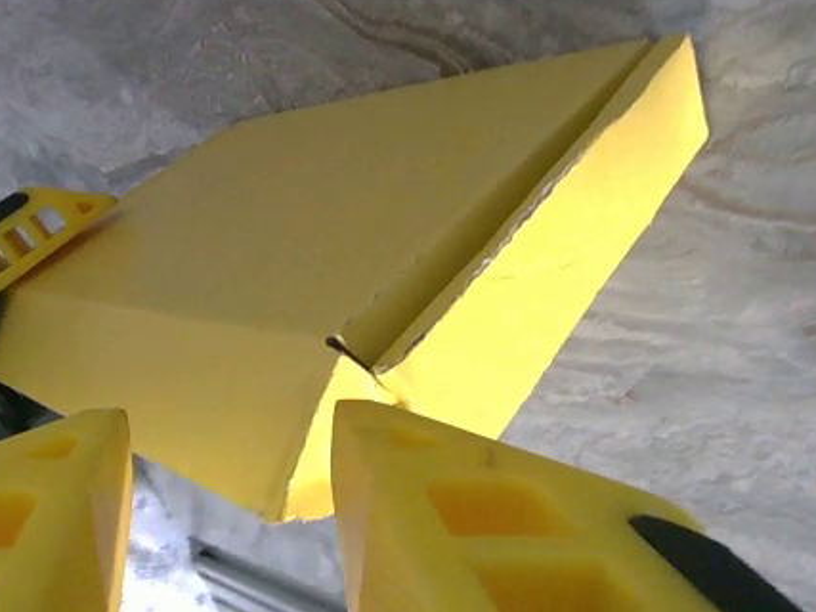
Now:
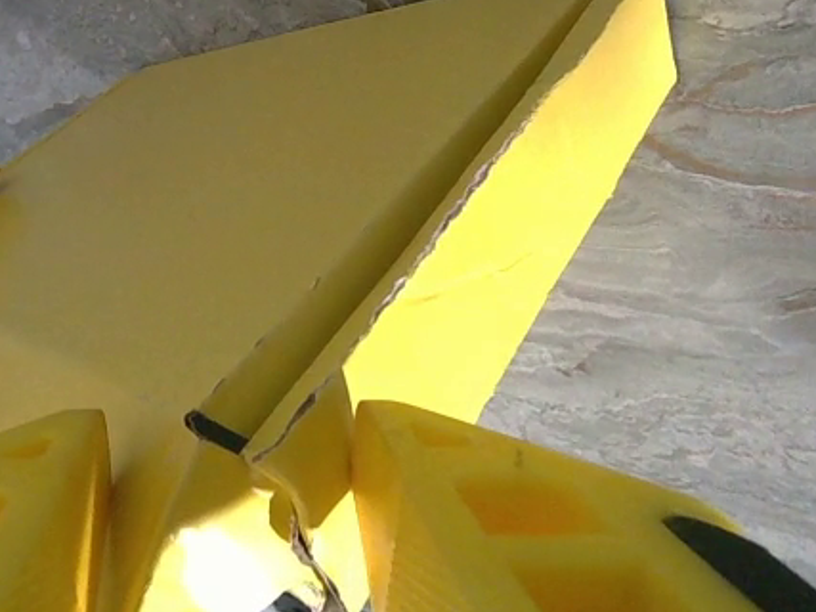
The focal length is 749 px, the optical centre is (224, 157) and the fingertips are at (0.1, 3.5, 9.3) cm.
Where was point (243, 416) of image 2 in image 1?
[369, 343]
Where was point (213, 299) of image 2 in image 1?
[333, 269]
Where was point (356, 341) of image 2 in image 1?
[454, 300]
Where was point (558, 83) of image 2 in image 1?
[609, 127]
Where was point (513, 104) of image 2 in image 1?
[570, 142]
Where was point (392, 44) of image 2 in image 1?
[464, 100]
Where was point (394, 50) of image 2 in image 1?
[465, 102]
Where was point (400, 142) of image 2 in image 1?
[474, 164]
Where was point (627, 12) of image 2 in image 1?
[666, 76]
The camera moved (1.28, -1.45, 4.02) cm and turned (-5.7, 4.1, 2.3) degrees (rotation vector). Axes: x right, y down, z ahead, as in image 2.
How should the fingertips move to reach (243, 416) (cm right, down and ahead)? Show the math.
In image 1: (369, 343)
Lens distortion: small
Without the rotation = (369, 343) rotated by (5.7, -4.1, -2.3) degrees = (317, 259)
Parallax in y = 259 - 416 = -157 px
Pixels from centre = 259 - 157 = 102 px
Depth = (focal length · move down - pixels from centre · move ahead) / parallax = (749 · (-1.45) - 102 · 4.02) / (-157) = (-1086.05 - 410.04) / (-157) = -1496.09 / (-157) = 9.5 cm
Right of the camera = (x - centre x) · depth / focal length = (243 - 224) · 9.5 / 749 = 0.2 cm
Down from the camera = (y - centre y) · depth / focal length = (416 - 157) · 9.5 / 749 = 3.3 cm
Offset = (right, down, depth) - fingertips = (0.2, 3.3, 9.5) - (0.1, 3.5, 9.3) = (0.1, -0.2, 0.2) cm
Would the fingertips close on that exact spot? yes
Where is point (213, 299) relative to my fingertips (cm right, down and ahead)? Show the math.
In image 1: (333, 269)
Lens distortion: small
Without the rotation = (333, 269) rotated by (5.7, -4.1, -2.3) degrees = (281, 190)
Parallax in y = 190 - 299 = -109 px
Pixels from centre = 190 - 157 = 33 px
Depth = (focal length · move down - pixels from centre · move ahead) / parallax = (749 · (-1.45) - 33 · 4.02) / (-109) = (-1086.05 - 132.66) / (-109) = -1218.71 / (-109) = 11.2 cm
Right of the camera = (x - centre x) · depth / focal length = (213 - 224) · 11.2 / 749 = -0.2 cm
Down from the camera = (y - centre y) · depth / focal length = (299 - 157) · 11.2 / 749 = 2.1 cm
Offset = (right, down, depth) - fingertips = (-0.2, 2.1, 11.2) - (0.1, 3.5, 9.3) = (-0.3, -1.4, 1.9) cm
Would the fingertips close on that exact spot? no
